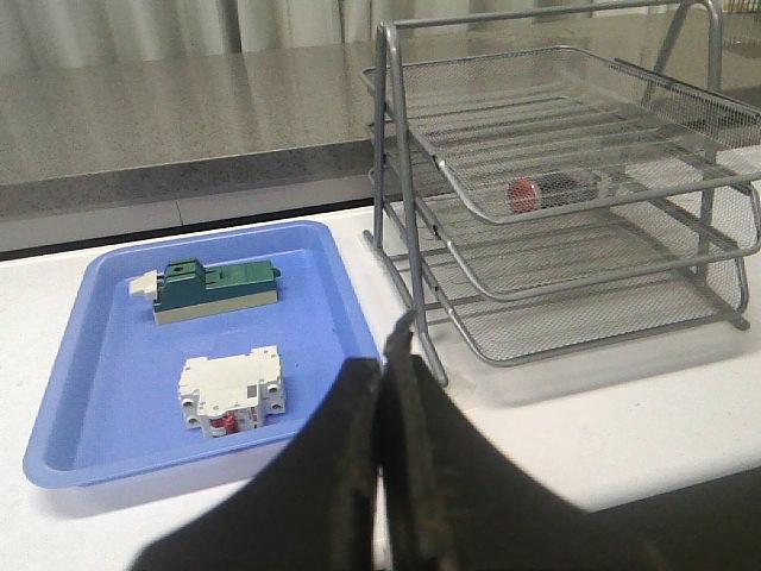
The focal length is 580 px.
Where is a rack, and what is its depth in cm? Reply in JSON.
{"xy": [566, 226], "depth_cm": 67.2}
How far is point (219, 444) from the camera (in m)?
0.409
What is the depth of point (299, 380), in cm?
50.0
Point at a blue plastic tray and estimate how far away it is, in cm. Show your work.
Location: (109, 422)
Endpoints: (50, 379), (359, 308)
Span in the image = √((359 - 50)² + (379 - 308)²) = 317 px
Real span ≈ 26.1 cm
Depth = focal length × real span / span in the image = 580 × 26.1 / 317 = 47.8 cm
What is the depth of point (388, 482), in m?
0.100
